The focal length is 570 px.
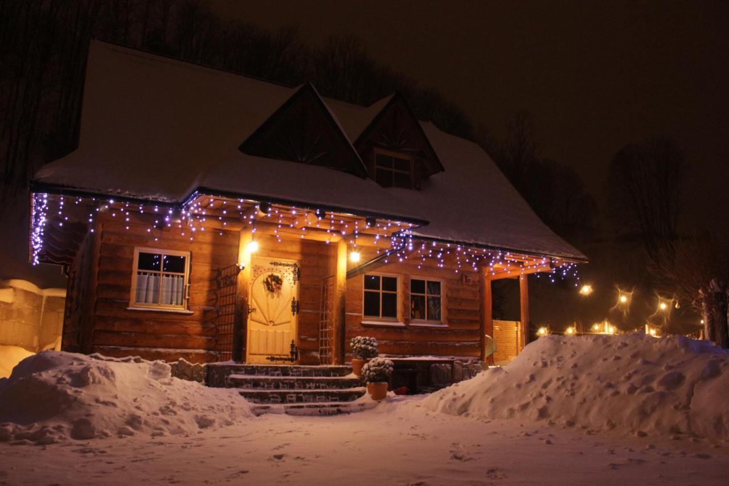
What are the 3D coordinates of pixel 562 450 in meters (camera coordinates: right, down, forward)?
(2.12, 2.22, 6.11)

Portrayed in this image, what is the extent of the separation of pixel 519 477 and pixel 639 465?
1.34 m

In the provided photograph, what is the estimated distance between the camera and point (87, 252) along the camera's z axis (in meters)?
12.4

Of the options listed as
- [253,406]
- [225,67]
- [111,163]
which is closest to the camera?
[253,406]

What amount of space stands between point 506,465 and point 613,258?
36.7m

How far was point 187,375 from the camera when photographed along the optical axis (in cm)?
1124

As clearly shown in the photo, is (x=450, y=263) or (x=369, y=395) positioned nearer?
(x=369, y=395)

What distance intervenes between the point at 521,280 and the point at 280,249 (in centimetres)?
709

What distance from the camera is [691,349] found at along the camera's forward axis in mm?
7738

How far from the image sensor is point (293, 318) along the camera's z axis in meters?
13.4

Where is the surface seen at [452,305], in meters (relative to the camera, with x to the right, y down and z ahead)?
(2.45, 1.73, 15.98)

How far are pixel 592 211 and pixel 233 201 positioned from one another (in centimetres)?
3817

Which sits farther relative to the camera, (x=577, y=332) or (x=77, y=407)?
(x=577, y=332)

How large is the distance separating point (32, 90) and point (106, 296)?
1990cm

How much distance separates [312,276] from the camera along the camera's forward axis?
13820 mm

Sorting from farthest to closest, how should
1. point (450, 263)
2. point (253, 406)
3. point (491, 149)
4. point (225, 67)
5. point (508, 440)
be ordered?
point (491, 149)
point (225, 67)
point (450, 263)
point (253, 406)
point (508, 440)

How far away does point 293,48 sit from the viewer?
29969 millimetres

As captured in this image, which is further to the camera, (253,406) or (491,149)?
(491,149)

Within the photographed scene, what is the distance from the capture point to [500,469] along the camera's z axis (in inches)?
206

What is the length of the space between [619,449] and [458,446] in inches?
67.1

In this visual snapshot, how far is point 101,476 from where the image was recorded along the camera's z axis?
190 inches

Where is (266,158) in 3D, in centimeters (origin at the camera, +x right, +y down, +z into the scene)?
(-207, -178, 1205)

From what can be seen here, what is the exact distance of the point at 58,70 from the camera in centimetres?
2753
